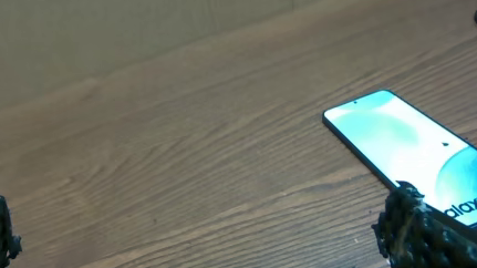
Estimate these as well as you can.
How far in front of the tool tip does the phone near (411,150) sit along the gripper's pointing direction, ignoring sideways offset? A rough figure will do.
17 cm
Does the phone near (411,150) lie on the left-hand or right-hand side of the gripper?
Right
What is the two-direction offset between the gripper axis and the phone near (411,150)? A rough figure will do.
18 cm right, 10 cm down
